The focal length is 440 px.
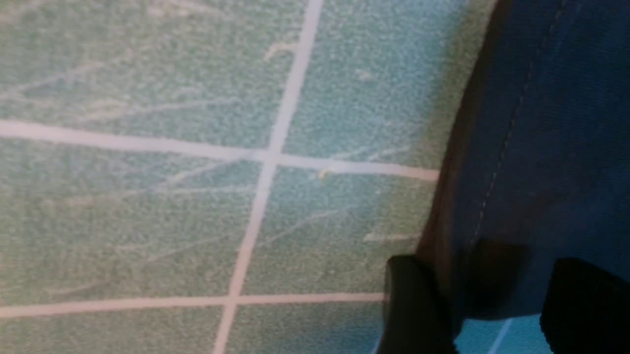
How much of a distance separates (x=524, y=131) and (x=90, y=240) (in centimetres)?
9.6

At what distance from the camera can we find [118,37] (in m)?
0.070

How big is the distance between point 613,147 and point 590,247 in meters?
0.033

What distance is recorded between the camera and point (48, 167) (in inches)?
3.02

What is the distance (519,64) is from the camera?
94mm

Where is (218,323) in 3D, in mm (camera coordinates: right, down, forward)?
(-24, 34, 109)

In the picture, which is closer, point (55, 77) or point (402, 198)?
point (55, 77)

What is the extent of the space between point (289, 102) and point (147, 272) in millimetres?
47

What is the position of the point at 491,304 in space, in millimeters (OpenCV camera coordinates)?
(51, 36, 130)

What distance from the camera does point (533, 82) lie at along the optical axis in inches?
3.87

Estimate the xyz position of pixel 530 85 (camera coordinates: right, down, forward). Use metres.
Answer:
(0.047, -0.021, 0.098)

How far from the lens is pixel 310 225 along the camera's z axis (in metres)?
0.102

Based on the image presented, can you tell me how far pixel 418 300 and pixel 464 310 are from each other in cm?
4.2

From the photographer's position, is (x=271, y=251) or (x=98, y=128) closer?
(x=98, y=128)

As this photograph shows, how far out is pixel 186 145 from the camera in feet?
0.270

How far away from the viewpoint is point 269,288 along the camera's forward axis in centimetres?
10.8

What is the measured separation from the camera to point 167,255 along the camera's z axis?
93 millimetres

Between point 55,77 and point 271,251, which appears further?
point 271,251

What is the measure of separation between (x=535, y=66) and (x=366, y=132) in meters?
0.039

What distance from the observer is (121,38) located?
7.0 centimetres
